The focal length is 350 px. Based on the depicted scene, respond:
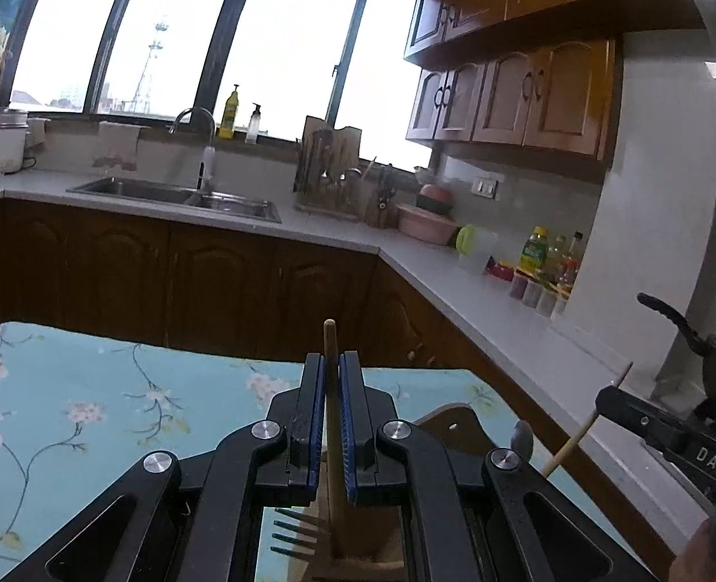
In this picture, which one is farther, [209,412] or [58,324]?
[58,324]

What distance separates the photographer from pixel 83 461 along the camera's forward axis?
226mm

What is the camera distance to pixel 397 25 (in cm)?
158.0

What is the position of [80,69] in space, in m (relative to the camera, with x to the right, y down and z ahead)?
(-1.427, -1.151, 1.121)

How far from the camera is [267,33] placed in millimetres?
1414

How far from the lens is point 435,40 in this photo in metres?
1.238

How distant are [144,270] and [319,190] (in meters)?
0.790

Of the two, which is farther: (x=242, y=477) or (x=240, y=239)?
(x=240, y=239)

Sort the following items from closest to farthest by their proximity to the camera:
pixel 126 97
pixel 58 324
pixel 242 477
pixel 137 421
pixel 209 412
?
pixel 242 477 < pixel 137 421 < pixel 209 412 < pixel 58 324 < pixel 126 97

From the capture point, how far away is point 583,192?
1011 millimetres

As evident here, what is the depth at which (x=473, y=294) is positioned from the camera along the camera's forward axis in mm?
962

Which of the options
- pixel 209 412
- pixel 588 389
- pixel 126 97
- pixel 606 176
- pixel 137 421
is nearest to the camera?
pixel 137 421

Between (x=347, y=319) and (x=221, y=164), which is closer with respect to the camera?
(x=347, y=319)

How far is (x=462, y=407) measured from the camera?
192 mm

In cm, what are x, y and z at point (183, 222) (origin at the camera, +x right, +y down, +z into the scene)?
(-54.6, -21.2, 100.0)

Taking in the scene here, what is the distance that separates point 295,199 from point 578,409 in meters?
1.434

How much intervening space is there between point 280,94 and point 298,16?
1.564ft

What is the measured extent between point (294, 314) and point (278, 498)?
1182mm

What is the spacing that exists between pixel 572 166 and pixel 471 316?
60.7 cm

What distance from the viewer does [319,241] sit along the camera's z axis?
3.816 ft

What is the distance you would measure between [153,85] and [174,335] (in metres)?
1.270

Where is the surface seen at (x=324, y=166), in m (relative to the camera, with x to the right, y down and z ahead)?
(-0.137, -0.521, 1.413)

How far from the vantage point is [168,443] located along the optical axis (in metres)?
0.297
